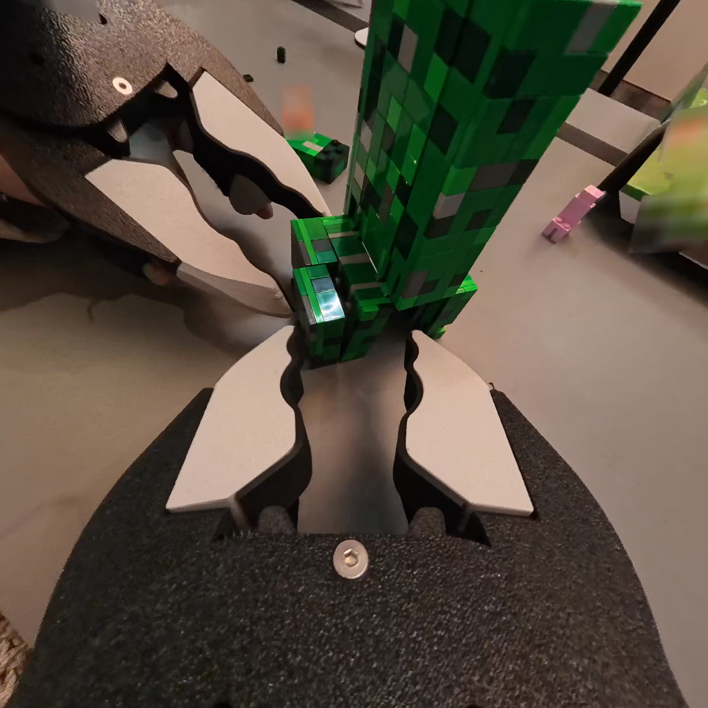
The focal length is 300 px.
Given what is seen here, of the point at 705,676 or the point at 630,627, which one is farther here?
the point at 705,676

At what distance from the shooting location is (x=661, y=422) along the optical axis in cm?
18.9

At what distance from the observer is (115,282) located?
178mm

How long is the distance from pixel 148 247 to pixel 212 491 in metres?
0.10

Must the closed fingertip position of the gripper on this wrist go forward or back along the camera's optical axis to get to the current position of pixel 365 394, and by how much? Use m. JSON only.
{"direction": "forward", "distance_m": 0.026}

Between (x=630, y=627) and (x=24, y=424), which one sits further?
(x=24, y=424)

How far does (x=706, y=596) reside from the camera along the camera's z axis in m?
0.14

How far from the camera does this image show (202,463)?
0.07 meters

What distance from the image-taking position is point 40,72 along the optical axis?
0.10m

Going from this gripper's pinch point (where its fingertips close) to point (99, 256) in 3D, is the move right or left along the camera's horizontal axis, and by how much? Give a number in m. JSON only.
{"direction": "left", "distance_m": 0.158}

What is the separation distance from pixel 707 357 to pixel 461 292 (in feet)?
0.73

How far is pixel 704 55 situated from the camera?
7.303 ft

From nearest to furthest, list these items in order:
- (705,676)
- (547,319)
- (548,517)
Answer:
1. (548,517)
2. (705,676)
3. (547,319)

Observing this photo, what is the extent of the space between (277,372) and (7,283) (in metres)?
0.19

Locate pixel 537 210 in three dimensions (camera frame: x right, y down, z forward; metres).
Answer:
(0.171, -0.133, 0.277)

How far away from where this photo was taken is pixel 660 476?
172 millimetres

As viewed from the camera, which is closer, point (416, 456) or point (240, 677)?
point (240, 677)

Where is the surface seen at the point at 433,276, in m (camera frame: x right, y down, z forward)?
(0.033, -0.033, 0.124)

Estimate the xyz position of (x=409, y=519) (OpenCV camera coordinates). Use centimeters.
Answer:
(2.7, 7.9, 14.2)

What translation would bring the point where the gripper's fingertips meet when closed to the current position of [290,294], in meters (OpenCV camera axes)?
(-0.041, -0.029, 0.050)

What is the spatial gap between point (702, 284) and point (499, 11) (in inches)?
13.39

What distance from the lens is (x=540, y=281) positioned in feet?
0.76

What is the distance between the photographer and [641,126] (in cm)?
40.1

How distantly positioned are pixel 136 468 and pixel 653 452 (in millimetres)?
256

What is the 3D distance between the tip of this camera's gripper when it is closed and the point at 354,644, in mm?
114

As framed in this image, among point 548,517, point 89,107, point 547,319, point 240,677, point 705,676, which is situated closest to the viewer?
point 240,677

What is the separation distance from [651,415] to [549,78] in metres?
0.21
